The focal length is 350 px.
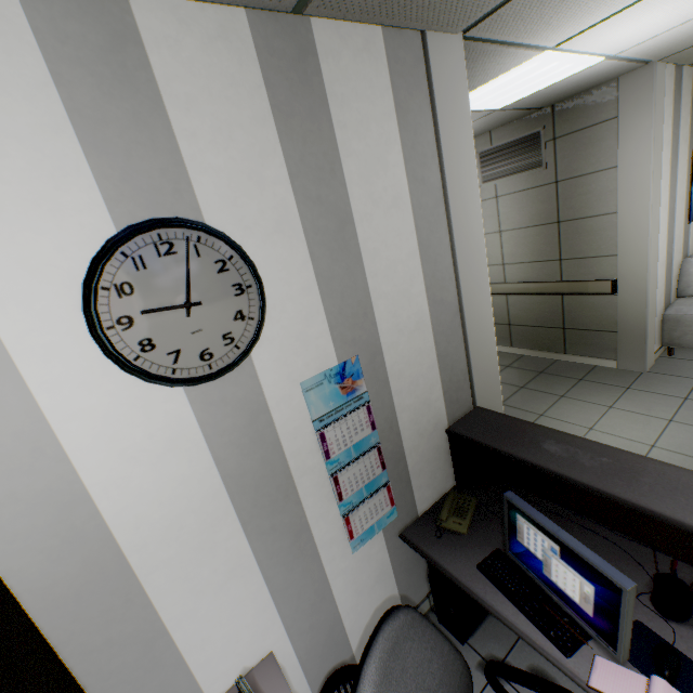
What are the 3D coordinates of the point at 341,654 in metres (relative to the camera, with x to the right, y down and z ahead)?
(-0.03, 1.72, 1.94)

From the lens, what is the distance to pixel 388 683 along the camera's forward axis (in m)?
1.08

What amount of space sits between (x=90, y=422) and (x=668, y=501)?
214cm

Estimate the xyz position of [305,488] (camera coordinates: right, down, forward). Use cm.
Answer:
(-20, 68, 166)

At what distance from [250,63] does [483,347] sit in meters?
1.93

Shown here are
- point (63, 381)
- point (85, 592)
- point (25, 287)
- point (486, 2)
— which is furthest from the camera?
point (486, 2)

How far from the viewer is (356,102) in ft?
5.12

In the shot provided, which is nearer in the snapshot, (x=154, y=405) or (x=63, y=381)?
(x=63, y=381)

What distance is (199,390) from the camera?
52.3 inches

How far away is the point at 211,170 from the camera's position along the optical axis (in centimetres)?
126

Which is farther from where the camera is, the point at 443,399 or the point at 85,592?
the point at 443,399

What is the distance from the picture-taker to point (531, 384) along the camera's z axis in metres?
4.66

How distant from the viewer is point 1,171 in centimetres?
96

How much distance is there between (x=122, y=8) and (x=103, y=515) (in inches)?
64.4

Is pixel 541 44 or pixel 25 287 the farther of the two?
pixel 541 44

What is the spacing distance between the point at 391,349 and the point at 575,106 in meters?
4.15

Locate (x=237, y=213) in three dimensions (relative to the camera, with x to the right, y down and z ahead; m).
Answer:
(-0.42, -0.51, 1.33)

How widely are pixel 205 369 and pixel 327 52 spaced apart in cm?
140

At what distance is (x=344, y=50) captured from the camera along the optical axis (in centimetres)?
150

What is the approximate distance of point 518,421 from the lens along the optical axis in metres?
2.04

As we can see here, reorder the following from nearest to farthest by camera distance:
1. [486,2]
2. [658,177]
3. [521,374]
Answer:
[486,2] < [658,177] < [521,374]

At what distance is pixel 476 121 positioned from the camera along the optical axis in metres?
3.96

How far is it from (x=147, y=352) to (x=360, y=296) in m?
0.95
